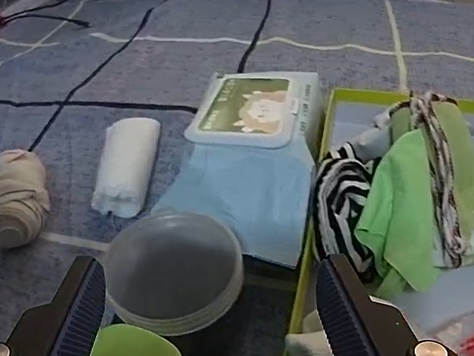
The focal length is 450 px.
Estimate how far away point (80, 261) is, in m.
0.111
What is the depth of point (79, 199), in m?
0.341
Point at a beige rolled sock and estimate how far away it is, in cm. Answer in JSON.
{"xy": [18, 195], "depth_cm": 29.4}
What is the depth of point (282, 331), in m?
0.234
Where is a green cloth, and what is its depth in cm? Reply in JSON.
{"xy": [403, 213], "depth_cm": 22.9}
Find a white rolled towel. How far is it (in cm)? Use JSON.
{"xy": [128, 166], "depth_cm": 32.8}
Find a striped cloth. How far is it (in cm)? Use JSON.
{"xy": [341, 191], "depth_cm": 24.8}
